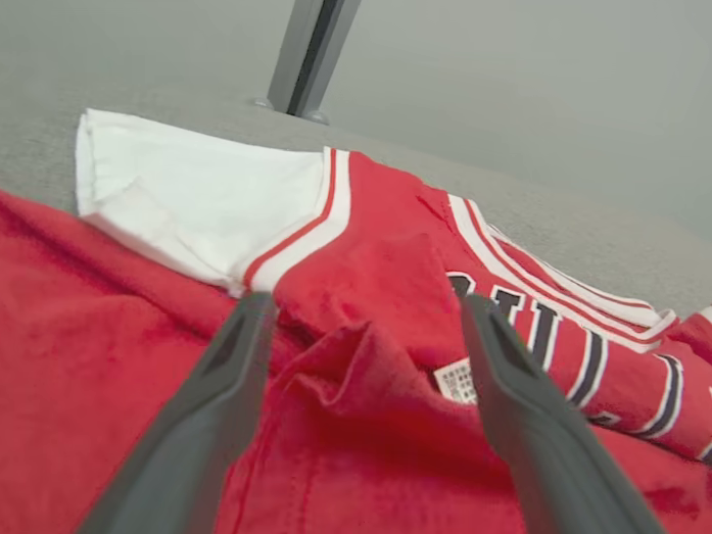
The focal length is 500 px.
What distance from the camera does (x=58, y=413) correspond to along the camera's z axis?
13.1 centimetres

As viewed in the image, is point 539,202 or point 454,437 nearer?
point 454,437

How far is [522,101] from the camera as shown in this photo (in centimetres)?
71.4

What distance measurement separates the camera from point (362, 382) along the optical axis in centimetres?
12.7

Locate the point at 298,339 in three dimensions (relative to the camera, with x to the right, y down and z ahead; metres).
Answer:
(-0.018, 0.023, 0.159)

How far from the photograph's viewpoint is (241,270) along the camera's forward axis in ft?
0.572

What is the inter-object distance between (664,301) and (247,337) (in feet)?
1.075

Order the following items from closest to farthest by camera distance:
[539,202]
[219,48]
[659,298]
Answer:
1. [659,298]
2. [539,202]
3. [219,48]

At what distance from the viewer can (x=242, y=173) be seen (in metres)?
0.250

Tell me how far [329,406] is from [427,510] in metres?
0.046

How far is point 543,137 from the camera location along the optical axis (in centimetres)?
76.3

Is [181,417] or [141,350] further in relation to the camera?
[141,350]

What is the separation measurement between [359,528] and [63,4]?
583 millimetres

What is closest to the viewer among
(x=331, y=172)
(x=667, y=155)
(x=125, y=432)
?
(x=125, y=432)

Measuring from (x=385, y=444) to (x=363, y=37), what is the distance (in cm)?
57.8

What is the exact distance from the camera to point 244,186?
0.792 feet

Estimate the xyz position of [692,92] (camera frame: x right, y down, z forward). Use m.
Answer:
(0.520, -0.271, 0.739)

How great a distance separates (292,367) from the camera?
145 mm

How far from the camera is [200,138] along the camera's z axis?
0.264 metres

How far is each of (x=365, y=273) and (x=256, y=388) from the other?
0.094 meters

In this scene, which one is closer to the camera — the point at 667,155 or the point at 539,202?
the point at 539,202

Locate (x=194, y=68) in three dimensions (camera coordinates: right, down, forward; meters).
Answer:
(-0.185, -0.229, 0.588)

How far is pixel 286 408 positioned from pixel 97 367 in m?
0.054
